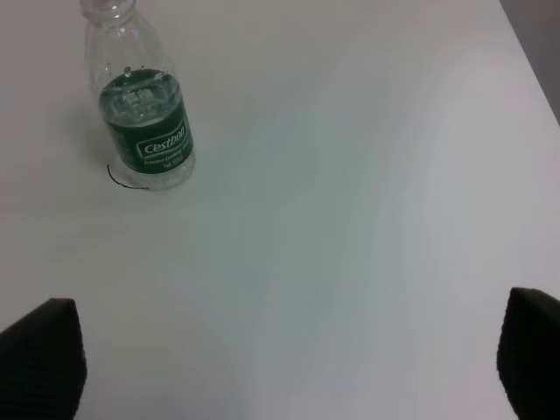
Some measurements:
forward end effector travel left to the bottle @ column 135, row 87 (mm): 262
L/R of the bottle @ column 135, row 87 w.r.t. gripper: left
